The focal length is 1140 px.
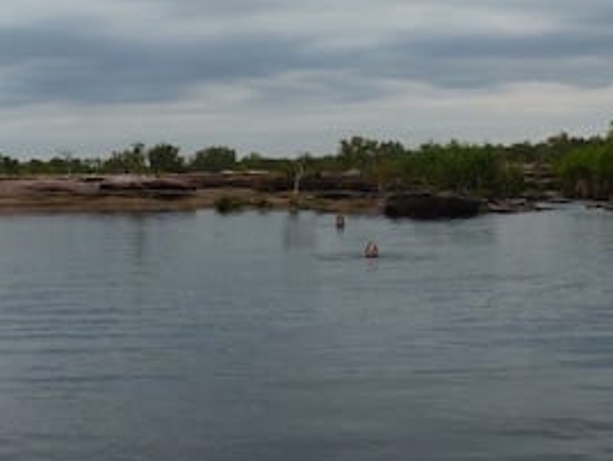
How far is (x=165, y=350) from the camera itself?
3003 centimetres

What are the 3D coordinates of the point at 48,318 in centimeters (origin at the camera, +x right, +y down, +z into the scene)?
(-821, 278, 3742)

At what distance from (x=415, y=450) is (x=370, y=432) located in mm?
1565

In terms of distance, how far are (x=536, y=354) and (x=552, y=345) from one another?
5.00ft

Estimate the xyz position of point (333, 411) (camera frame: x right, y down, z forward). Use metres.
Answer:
(0.53, 3.37, 21.44)

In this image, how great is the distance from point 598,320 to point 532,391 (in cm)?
1159

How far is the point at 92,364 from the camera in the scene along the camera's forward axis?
27.8 m

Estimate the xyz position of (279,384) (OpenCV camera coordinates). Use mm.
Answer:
(-561, 3283, 24693)

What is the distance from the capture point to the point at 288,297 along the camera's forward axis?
1676 inches

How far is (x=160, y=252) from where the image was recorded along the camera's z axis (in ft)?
225

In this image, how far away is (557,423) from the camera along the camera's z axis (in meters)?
19.7

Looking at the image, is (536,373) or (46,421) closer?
(46,421)

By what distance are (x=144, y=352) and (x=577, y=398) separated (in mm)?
12152

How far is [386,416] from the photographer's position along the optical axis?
821 inches

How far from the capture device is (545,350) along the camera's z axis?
28.3 m

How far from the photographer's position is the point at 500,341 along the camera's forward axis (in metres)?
30.2

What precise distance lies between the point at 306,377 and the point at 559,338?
8.18 meters

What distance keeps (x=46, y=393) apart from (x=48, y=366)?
3.71 meters

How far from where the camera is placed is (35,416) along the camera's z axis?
849 inches
